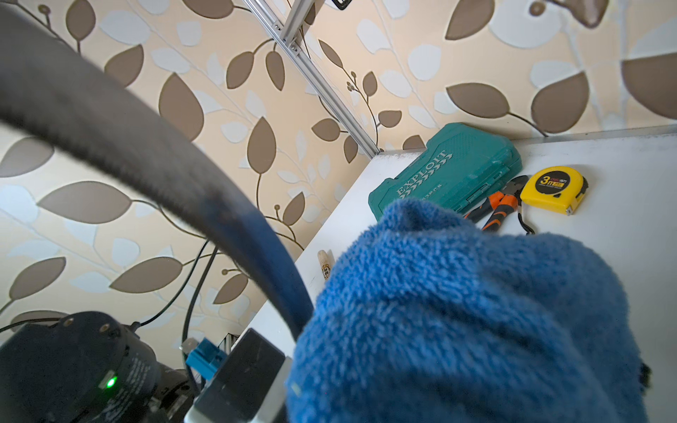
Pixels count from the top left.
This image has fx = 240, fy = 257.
Report the depth value at the spot at pixel (318, 111).
Options: 78.1 centimetres | 41.8 centimetres | 22.4 centimetres
Answer:
78.1 centimetres
Quick sanity check: the spot at pixel (256, 174) more than 44 centimetres out from the camera?
Options: Yes | No
Answer:
Yes
Depth to the spot at pixel (226, 137), please.
Options: 23.5 centimetres | 67.7 centimetres | 114.7 centimetres | 39.9 centimetres
Answer:
67.7 centimetres
